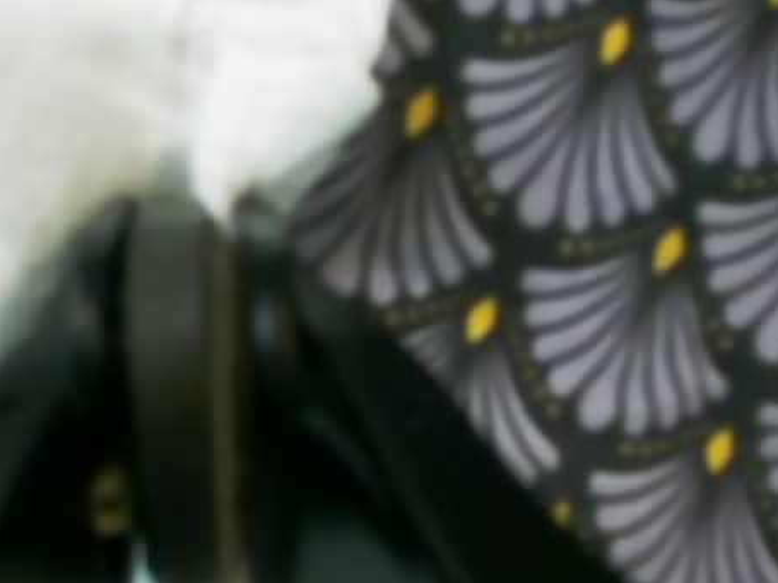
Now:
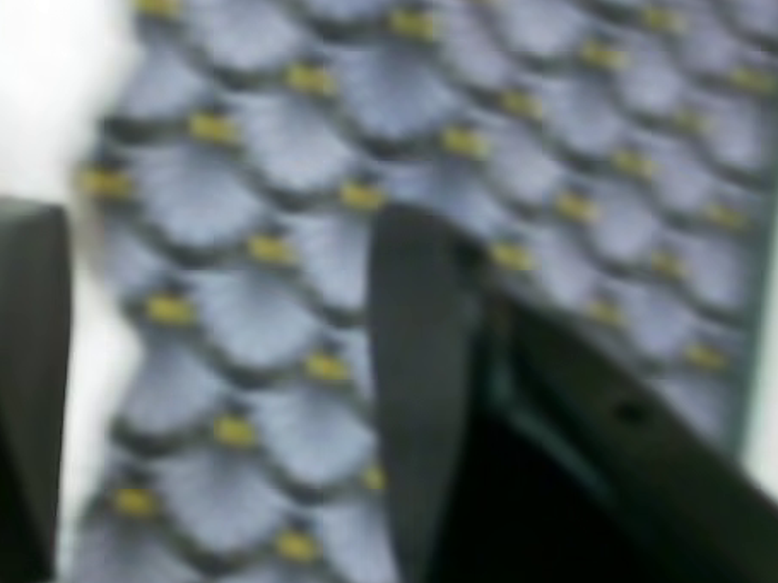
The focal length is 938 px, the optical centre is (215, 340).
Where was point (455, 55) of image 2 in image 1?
out of view
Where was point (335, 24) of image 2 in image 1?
out of view
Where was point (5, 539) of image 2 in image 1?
on the gripper
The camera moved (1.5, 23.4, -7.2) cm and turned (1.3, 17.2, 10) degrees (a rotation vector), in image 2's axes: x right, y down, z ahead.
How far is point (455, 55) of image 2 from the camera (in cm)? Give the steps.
In image 1: out of view, so can't triangulate
Estimated depth ≈ 22.1 cm
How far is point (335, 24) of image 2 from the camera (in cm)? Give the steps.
In image 1: out of view, so can't triangulate
Estimated depth ≈ 21.0 cm
